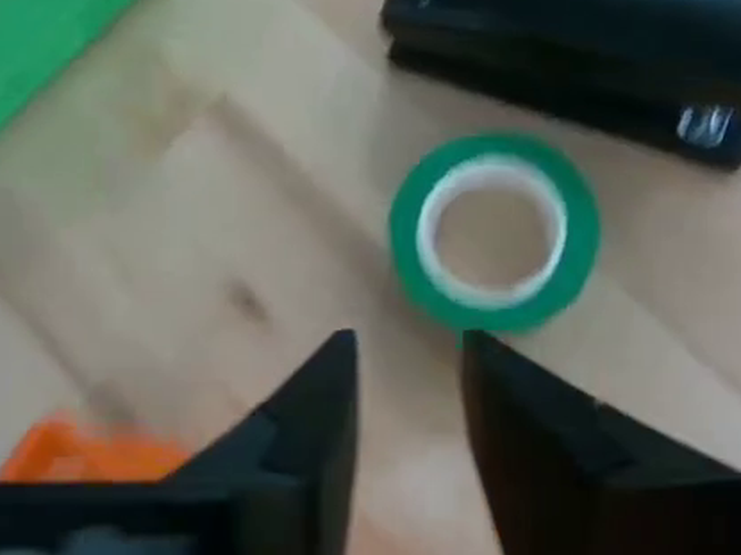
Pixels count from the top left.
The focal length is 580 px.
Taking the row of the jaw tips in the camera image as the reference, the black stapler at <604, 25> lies above it.
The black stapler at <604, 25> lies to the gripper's right.
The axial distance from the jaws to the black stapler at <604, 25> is 7.0 cm.
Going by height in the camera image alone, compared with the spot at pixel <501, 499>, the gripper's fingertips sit higher.
